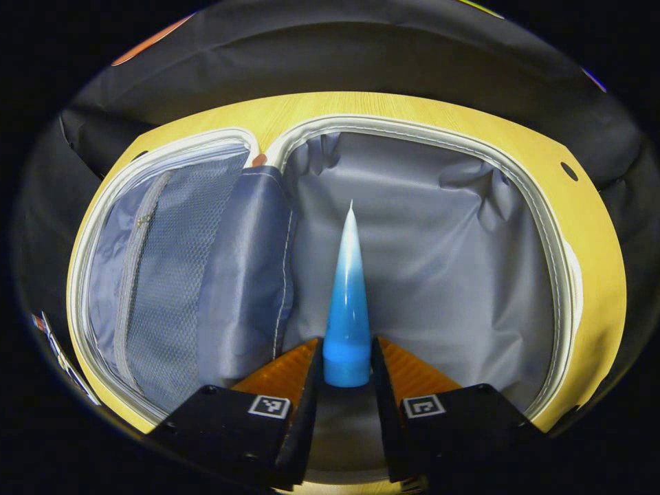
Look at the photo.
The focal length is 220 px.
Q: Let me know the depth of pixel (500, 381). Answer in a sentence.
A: It's 10.4 cm away.
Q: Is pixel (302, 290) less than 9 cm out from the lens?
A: Nope.
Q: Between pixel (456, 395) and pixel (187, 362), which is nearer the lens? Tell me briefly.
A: pixel (456, 395)
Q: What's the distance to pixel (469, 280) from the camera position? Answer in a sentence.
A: That's 15.2 cm.
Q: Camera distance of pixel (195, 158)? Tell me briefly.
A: Close to 16.3 cm.
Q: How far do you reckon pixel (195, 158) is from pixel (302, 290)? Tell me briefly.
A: About 16.8 cm apart.
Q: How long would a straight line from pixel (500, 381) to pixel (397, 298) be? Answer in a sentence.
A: My estimate is 12.8 cm.
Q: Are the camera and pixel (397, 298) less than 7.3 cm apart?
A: Nope.
